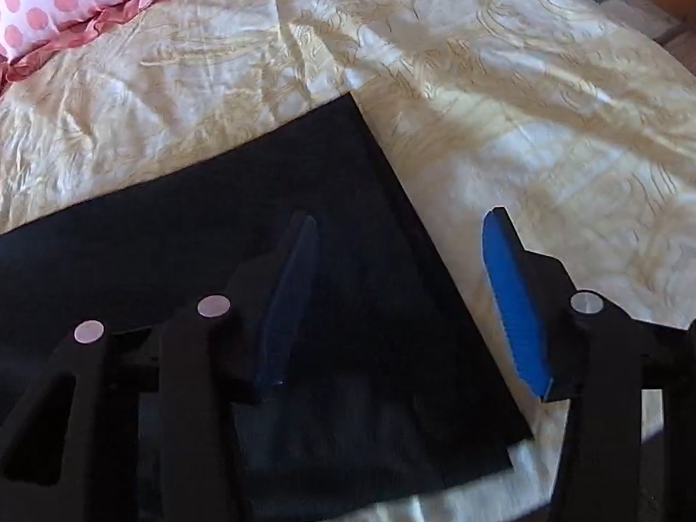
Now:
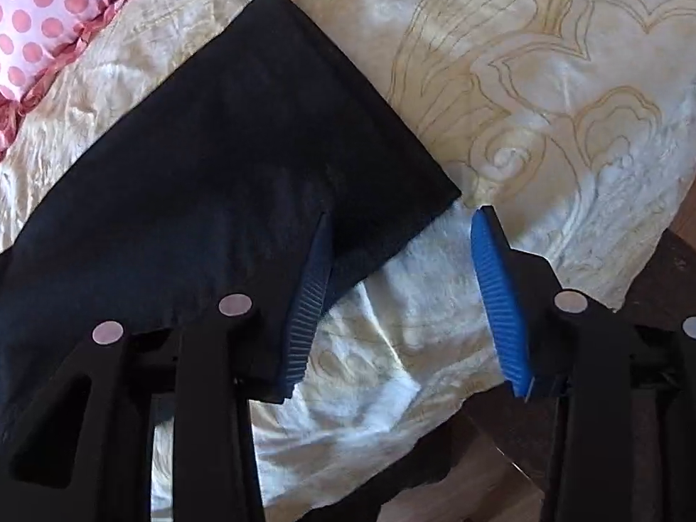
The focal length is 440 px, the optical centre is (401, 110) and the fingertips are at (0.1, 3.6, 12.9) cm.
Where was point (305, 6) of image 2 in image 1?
[382, 139]
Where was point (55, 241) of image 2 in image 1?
[26, 285]
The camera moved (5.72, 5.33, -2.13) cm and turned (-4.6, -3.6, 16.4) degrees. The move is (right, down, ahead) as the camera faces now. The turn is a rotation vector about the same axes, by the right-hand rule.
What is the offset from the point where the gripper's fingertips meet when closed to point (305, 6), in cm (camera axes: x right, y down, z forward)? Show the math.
Same point in image 1: (382, 139)
Lens distortion: small
With the camera's turn undone = (382, 139) rotated by (4.6, 3.6, -16.4) degrees = (413, 104)
Parallax in x = 413 - 305 = 108 px
Pixels from centre = 413 - 401 = 12 px
Depth = (focal length · move right - pixels from centre · move ahead) / parallax = (440 · 5.72 - 12 · (-2.13)) / 108 = (2516.8 - (-25.56)) / 108 = 2542.36 / 108 = 23.5 cm
Right of the camera ≈ -5.3 cm
Down from the camera ≈ -5.8 cm
Offset = (right, down, depth) - fingertips = (-5.3, -5.8, 23.5) - (0.1, 3.6, 12.9) = (-5.4, -9.4, 10.6) cm
Is that point where the fingertips would close? no
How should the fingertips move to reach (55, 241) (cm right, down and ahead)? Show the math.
Same point in image 1: (26, 285)
Lens distortion: too large to triangulate
Estimated depth ≈ 19.4 cm
Right of the camera ≈ -20.7 cm
Down from the camera ≈ 7.9 cm
Offset = (right, down, depth) - fingertips = (-20.7, 7.9, 19.4) - (0.1, 3.6, 12.9) = (-20.8, 4.3, 6.5) cm
Is that point where the fingertips would close? no
